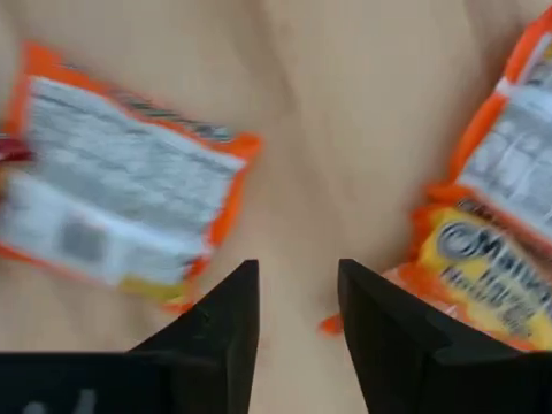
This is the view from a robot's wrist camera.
Input: Find the distance between the spot at (266, 99) and the camera.
Output: 0.221 m
Input: Distance of the spot at (281, 280) relative to the spot at (30, 278)?
Output: 0.161 m
Input: What's the extra depth of the spot at (281, 280) beyond the spot at (169, 135)?
Output: 0.037 m
Input: i need the depth for the spot at (549, 167)
Output: 0.197 m
Input: What's the z-distance of the spot at (30, 278) from the camera?
Output: 0.234 m
Input: What's the distance from my viewpoint to the spot at (150, 215)?
Output: 0.196 m
Input: Q: distance between the spot at (40, 56) and the spot at (549, 167)?
Output: 0.285 m
